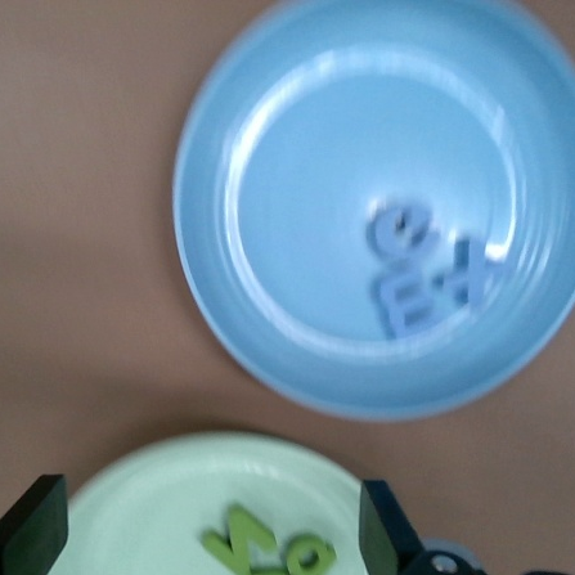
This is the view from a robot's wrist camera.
To get the mint plate at 139,528 straight ahead of the gripper, up or down in its camera view? Return JSON.

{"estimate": "down"}

What's the left-right separation from the fingertips to the mint plate at 139,528? [cm] Return JSON. Use signs: + is left.

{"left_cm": 4.7}

Still short of the mint plate at 139,528 after the jaws advance 20 cm straight ahead? Return JSON.

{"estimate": false}

